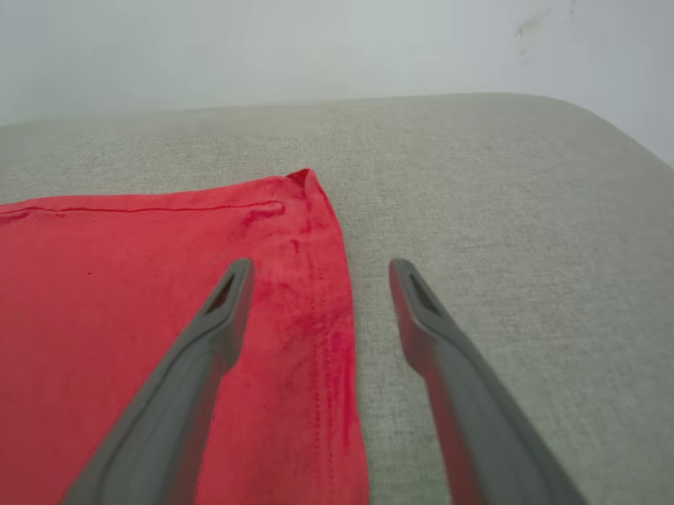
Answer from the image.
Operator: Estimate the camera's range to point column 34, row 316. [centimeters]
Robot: Approx. 15.7 cm
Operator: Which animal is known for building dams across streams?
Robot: The beaver
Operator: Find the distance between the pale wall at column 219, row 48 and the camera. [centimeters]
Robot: Approx. 47.4 cm
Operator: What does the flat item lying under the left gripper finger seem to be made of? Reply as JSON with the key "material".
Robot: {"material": "fabric"}
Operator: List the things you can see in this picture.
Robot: Red cloth, grey-green surface, pale wall, two gripper fingers
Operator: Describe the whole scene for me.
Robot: A piece of red cloth with stitched hems lies spread on a grey-green textured surface, covering the left side of the view. Two dark gripper fingers reach in from the bottom, one over the cloth and the other over the bare surface. A pale wall runs along the back.
